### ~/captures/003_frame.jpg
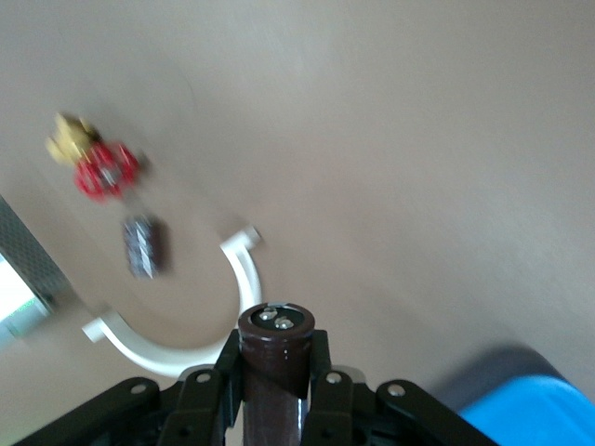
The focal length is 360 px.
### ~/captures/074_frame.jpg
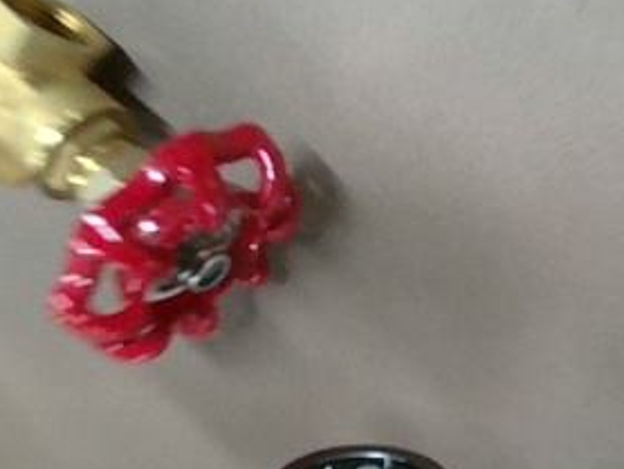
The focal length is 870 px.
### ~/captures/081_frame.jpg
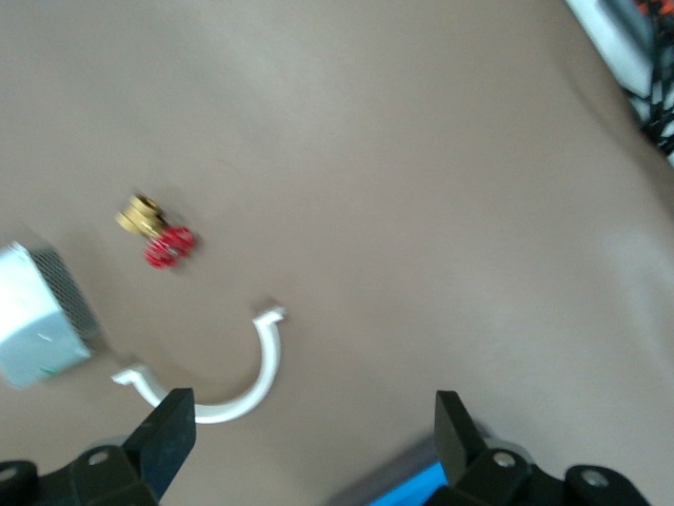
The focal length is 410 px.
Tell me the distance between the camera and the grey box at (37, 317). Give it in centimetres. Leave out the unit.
41.8
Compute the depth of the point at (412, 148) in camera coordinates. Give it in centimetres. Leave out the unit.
41.4
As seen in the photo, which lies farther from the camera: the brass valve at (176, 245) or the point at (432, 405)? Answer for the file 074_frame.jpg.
point at (432, 405)
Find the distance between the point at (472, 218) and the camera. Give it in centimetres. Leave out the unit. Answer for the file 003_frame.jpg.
28.9
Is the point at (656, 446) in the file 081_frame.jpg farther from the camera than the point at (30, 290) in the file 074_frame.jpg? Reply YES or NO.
YES
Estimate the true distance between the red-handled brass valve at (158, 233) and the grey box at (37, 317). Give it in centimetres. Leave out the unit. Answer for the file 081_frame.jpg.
15.5
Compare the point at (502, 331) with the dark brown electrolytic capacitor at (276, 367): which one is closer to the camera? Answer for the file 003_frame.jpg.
dark brown electrolytic capacitor at (276, 367)
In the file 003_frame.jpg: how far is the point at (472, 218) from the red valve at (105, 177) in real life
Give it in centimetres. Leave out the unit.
29.8
